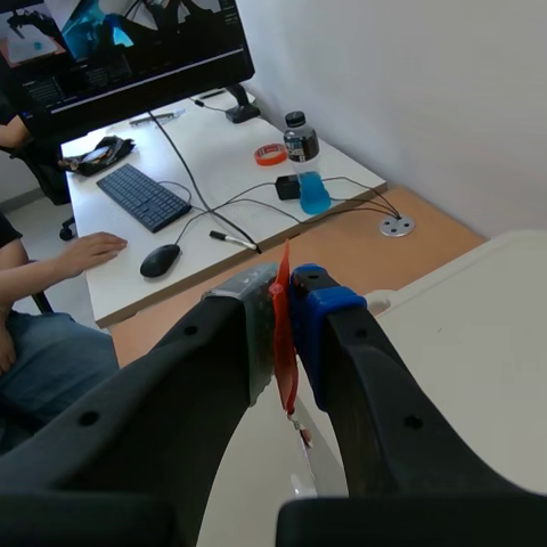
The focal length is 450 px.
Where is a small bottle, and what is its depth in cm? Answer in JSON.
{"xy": [301, 139], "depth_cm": 90.7}
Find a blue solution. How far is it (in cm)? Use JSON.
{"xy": [315, 196], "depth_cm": 101.8}
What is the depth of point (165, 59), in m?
1.178
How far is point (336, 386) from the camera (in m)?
0.094
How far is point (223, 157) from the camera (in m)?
1.331
